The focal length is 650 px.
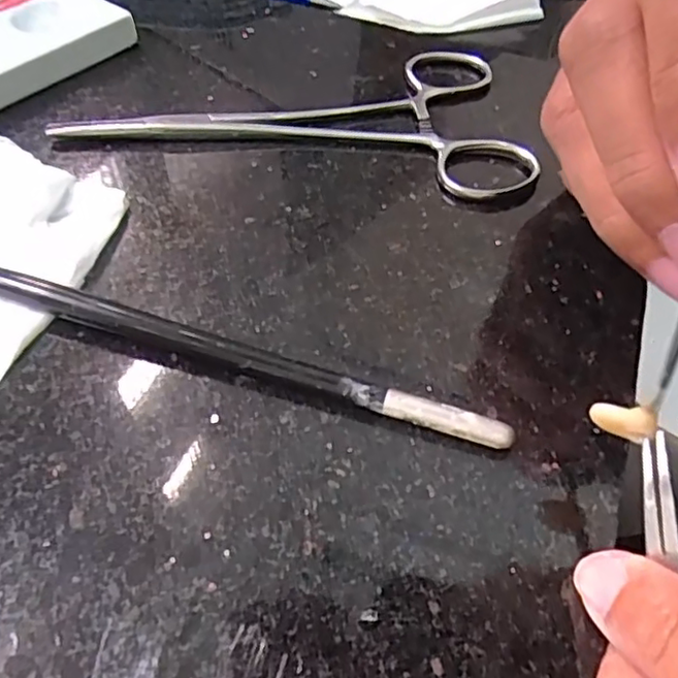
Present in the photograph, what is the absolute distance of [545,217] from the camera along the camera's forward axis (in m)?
0.19

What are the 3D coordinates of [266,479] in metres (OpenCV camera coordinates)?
(-0.015, 0.029, 0.138)

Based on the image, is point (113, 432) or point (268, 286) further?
point (268, 286)

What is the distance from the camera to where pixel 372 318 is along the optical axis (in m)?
0.17

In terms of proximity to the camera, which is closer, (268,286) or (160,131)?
(268,286)

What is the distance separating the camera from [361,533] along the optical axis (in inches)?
5.20

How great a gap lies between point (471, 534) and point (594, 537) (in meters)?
0.03

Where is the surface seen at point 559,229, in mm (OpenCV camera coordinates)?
(64, -32, 185)

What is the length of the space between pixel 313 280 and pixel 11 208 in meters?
0.09

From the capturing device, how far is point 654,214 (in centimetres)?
12.3

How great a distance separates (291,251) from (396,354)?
0.04m

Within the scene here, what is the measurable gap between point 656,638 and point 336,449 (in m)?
0.07

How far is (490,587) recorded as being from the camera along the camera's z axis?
4.95 inches

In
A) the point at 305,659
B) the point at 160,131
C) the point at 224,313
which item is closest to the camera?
the point at 305,659

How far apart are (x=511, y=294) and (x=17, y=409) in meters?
0.12

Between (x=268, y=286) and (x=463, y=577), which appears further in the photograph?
(x=268, y=286)

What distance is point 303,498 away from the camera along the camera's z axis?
0.14m

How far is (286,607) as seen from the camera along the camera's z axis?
123mm

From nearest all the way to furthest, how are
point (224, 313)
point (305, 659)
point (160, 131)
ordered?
point (305, 659)
point (224, 313)
point (160, 131)

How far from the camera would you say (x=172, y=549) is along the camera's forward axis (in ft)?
0.42

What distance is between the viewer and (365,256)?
0.581ft

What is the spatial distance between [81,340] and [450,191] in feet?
0.36

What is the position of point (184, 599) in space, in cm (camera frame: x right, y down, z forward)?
(-2.8, 4.8, 12.4)
